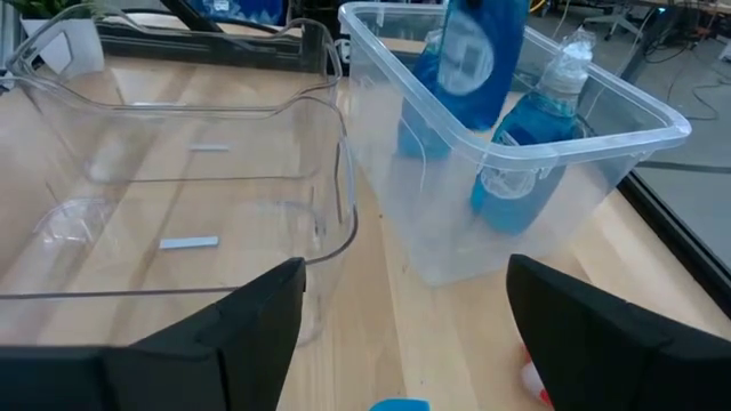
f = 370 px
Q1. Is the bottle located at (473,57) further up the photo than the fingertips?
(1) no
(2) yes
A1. (2)

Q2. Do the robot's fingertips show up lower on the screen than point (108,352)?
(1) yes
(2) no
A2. (2)

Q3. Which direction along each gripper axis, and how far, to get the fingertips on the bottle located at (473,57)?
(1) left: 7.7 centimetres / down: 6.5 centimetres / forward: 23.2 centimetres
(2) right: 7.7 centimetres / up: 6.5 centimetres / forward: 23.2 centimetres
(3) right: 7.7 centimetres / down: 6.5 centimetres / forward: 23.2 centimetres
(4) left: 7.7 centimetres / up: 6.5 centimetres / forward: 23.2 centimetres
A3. (2)

